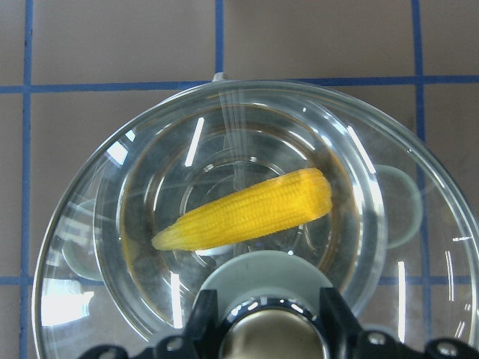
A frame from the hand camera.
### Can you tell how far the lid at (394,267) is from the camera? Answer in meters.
0.406 meters

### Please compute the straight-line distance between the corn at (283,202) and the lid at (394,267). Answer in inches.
8.8 inches

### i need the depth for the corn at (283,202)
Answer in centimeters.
26.4 centimeters

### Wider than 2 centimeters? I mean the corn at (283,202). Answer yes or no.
yes

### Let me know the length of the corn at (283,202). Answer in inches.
5.4 inches

